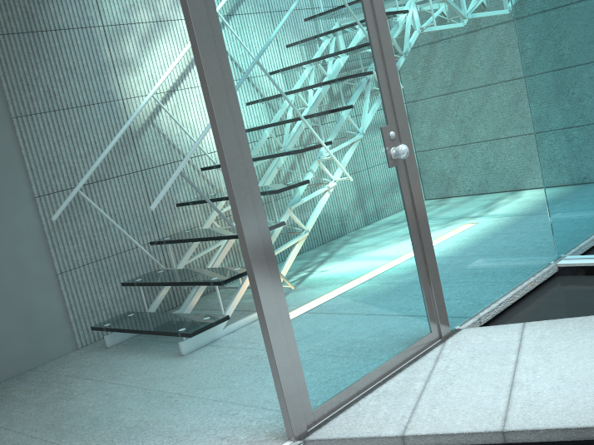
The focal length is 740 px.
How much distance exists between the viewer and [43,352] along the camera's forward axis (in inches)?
145

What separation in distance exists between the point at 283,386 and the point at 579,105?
1.88 meters

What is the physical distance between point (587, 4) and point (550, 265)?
113cm

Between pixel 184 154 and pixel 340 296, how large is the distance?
7.51 feet

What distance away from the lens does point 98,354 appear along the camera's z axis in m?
3.60

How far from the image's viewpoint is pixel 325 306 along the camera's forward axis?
89.2 inches

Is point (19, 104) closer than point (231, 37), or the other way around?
point (231, 37)

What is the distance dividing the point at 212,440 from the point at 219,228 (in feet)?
5.82

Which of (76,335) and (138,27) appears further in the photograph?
(138,27)

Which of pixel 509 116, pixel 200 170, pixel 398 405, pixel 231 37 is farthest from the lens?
pixel 200 170

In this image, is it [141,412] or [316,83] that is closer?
[316,83]

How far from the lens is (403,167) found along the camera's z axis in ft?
8.50

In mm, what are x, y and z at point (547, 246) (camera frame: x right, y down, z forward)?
(1133, 109, 3331)

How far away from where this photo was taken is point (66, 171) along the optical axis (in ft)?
12.5

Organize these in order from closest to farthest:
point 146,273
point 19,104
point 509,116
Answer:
point 509,116, point 19,104, point 146,273

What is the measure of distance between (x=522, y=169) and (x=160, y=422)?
184 centimetres

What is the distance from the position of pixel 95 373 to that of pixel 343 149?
166 centimetres

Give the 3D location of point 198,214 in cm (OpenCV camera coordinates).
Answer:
(-59, -5, 442)

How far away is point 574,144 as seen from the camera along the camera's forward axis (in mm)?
3196

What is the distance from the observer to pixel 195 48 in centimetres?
197

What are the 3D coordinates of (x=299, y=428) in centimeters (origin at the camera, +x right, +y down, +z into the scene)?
(1, 60, 214)

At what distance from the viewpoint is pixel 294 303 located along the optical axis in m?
2.17

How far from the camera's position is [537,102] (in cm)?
326
